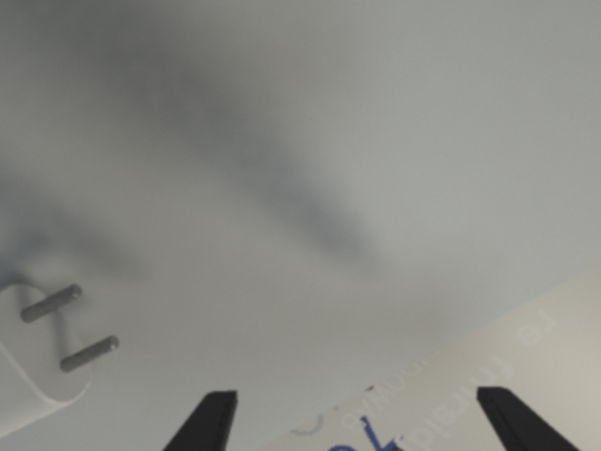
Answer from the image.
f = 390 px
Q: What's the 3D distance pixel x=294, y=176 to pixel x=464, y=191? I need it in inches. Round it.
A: About 2 in apart.
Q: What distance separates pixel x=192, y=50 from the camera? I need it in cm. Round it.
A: The depth is 11 cm.
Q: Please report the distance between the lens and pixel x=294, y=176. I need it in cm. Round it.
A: It's roughly 12 cm from the lens.
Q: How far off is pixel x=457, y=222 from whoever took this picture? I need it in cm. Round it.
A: That's 12 cm.
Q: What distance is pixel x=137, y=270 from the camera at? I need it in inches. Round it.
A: Close to 5 in.
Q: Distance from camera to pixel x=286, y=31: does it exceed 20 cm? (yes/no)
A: no
